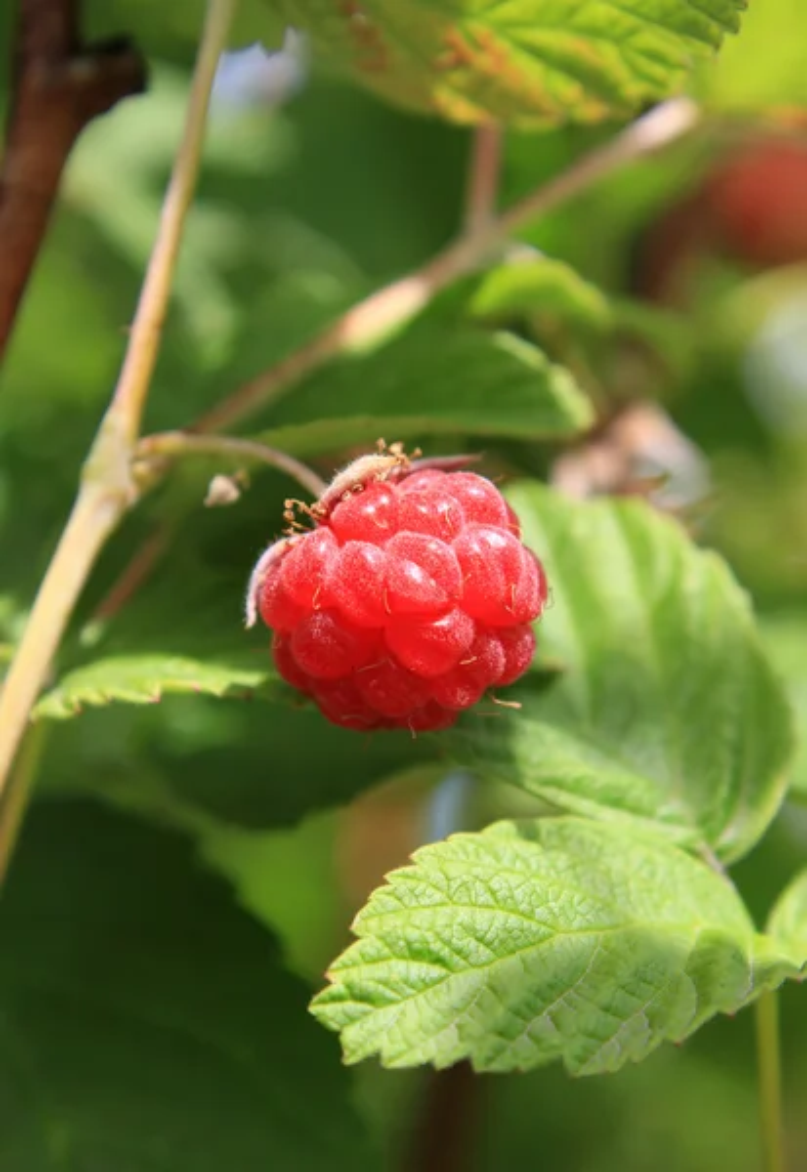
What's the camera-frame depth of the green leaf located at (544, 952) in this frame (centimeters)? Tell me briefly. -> 15 centimetres, roughly.
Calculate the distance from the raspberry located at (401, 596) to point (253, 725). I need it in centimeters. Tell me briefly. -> Close to 6 centimetres.
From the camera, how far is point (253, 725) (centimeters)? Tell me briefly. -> 20 centimetres.
